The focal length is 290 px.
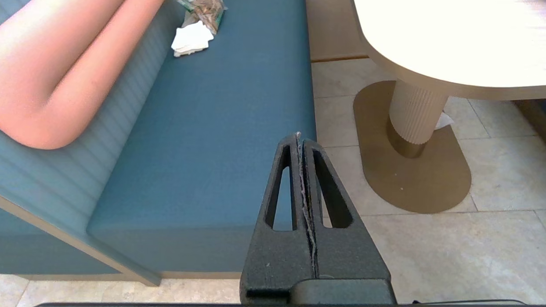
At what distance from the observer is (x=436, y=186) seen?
3.684ft

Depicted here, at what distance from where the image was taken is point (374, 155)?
4.089 ft

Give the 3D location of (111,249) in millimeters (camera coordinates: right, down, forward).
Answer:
(-435, 257, 757)

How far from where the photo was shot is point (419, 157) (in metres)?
1.212

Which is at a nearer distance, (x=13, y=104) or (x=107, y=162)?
(x=13, y=104)

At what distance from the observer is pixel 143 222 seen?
637 mm

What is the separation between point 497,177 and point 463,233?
1.003ft

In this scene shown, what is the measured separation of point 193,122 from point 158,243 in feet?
1.085

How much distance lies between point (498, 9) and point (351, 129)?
38.20 inches

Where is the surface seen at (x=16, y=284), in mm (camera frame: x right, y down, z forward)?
(-987, 504, 1078)

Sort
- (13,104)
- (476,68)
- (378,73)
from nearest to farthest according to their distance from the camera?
(476,68)
(13,104)
(378,73)

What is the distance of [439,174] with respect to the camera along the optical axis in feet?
3.781

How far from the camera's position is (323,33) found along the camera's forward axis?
1.590 m

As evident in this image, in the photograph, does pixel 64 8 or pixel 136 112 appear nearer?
pixel 64 8

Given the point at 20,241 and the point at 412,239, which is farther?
the point at 412,239

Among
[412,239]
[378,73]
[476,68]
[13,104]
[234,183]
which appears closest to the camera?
[476,68]

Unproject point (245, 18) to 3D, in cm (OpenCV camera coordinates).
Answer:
(-10.9, -53.8, 113.8)

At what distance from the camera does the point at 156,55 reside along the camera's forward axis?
985 millimetres

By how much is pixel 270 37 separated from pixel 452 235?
954mm

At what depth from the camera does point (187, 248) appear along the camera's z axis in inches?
28.43

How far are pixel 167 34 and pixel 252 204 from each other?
77.8 centimetres

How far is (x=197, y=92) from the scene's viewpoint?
887 mm

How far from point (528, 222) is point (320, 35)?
125.8cm
